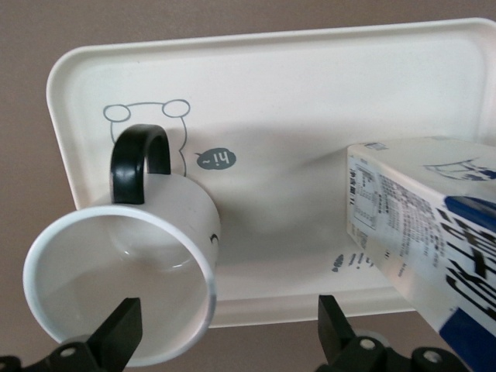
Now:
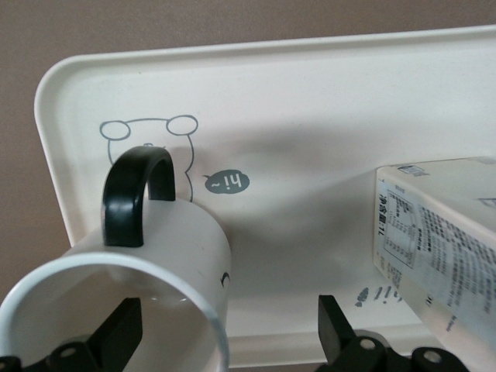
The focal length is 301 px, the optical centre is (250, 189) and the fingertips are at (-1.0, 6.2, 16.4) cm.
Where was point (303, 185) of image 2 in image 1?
[283, 161]
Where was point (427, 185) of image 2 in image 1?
[385, 156]
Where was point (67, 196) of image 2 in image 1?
[75, 172]
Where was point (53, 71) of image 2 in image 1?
[62, 60]
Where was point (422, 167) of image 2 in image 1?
[385, 143]
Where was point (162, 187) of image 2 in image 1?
[159, 161]
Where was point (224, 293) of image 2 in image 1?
[213, 249]
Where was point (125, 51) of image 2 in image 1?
[126, 43]
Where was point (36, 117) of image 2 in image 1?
[47, 100]
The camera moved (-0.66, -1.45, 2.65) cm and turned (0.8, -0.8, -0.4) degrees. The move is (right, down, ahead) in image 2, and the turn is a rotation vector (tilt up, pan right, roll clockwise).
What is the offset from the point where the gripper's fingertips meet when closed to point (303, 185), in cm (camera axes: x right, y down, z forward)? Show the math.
In image 1: (283, 161)
Lens distortion: small
Corrected for the turn = (283, 161) rotated by (-0.8, 0.8, 0.4) degrees = (287, 165)
Disparity in y = 165 - 185 = -20 px
Pixels from centre = 165 - 189 = -24 px
Depth = (focal length · move down - pixels from centre · move ahead) / disparity = (301 · (-1.45) - (-24) · 2.65) / (-20) = (-436.45 - (-63.6)) / (-20) = -372.85 / (-20) = 18.6 cm
Right of the camera = (x - centre x) · depth / focal length = (303 - 250) · 18.6 / 301 = 3.3 cm
Down from the camera = (y - centre y) · depth / focal length = (185 - 189) · 18.6 / 301 = -0.2 cm
From the fingertips = (right, down, depth) - fingertips = (3.3, -0.2, 18.6) - (-1.0, 6.2, 16.4) = (4.3, -6.4, 2.2) cm
Would closing now pinch that exact spot? no
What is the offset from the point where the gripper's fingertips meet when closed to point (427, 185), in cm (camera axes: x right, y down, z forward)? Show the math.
In image 1: (385, 156)
Lens distortion: small
Corrected for the turn = (385, 156) rotated by (-0.8, 0.8, 0.4) degrees = (390, 161)
Disparity in x = 390 - 427 = -37 px
Pixels from centre = 390 - 250 = 140 px
Depth = (focal length · move right - pixels from centre · move ahead) / disparity = (301 · (-0.66) - 140 · 2.65) / (-37) = (-198.66 - 371) / (-37) = -569.66 / (-37) = 15.4 cm
Right of the camera = (x - centre x) · depth / focal length = (427 - 250) · 15.4 / 301 = 9.1 cm
Down from the camera = (y - centre y) · depth / focal length = (185 - 189) · 15.4 / 301 = -0.2 cm
From the fingertips = (right, down, depth) - fingertips = (9.1, -0.2, 15.4) - (-1.0, 6.2, 16.4) = (10.1, -6.4, -1.0) cm
Would closing now pinch that exact spot? no
